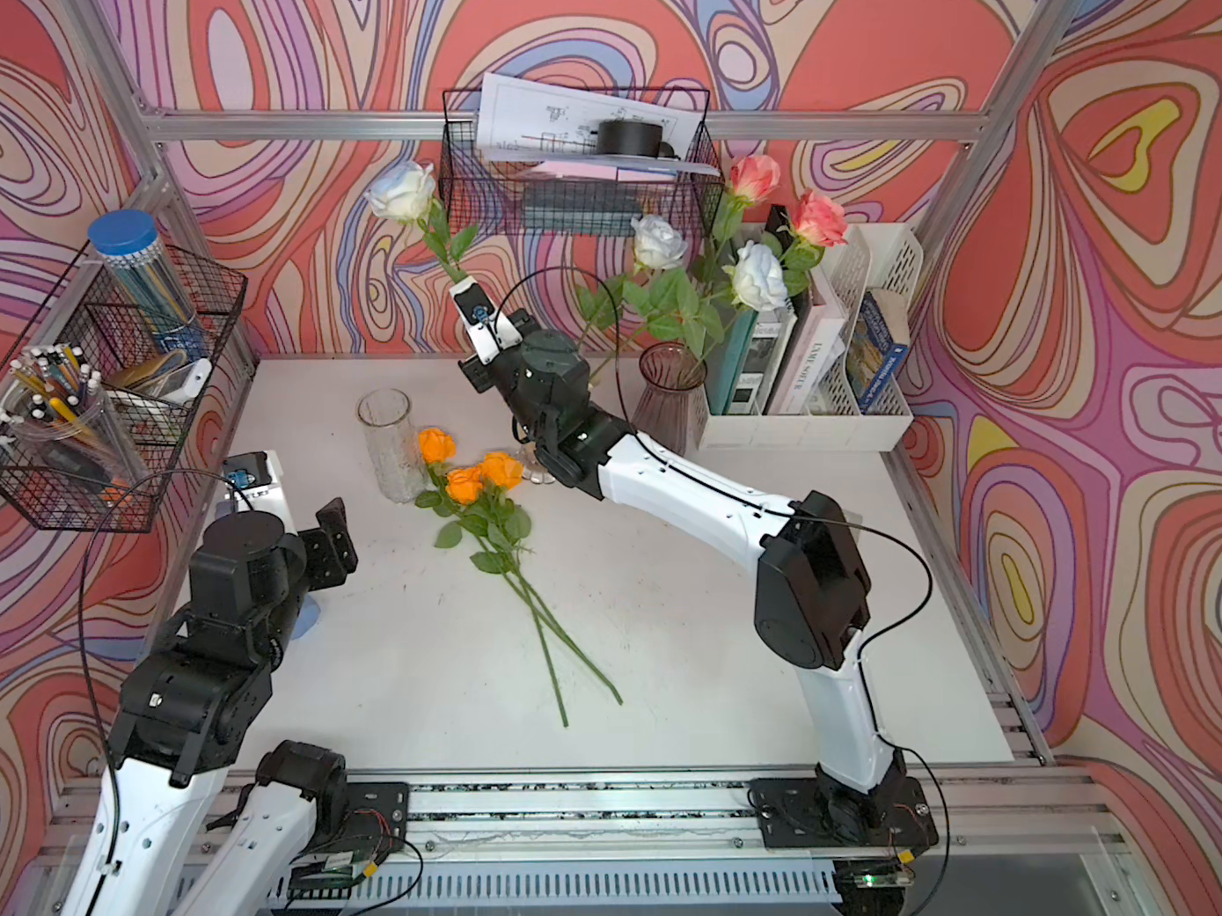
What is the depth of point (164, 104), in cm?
89.8
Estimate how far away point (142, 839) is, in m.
0.405
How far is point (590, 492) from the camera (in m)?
0.662
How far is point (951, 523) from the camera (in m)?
1.025
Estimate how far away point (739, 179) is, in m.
0.848
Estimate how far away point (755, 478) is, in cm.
106.4
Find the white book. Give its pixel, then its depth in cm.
(822, 333), 91.6 cm
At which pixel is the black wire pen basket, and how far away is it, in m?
(104, 407), 0.669 m
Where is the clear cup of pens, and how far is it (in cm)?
(56, 402), 57.4 cm
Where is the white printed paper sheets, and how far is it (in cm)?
(515, 115), 86.5 cm
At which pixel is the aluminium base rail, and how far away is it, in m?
(469, 849), 0.734 m
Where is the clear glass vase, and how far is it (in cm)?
(391, 439), 90.6 cm
